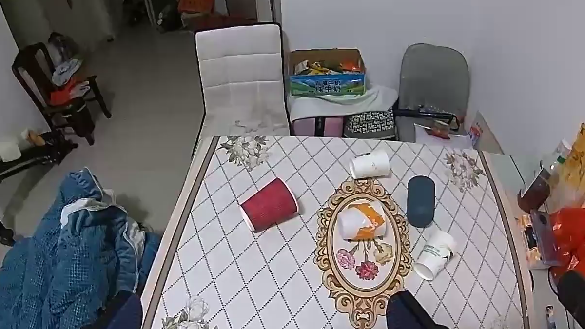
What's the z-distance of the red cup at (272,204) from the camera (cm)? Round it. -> about 63 centimeters
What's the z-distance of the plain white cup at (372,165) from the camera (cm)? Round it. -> about 70 centimeters
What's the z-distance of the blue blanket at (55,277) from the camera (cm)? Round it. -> about 88 centimeters
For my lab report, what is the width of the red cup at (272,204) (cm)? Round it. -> about 8 centimeters
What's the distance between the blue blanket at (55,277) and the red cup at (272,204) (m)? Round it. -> about 0.86 meters
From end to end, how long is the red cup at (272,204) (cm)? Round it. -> about 11 centimeters
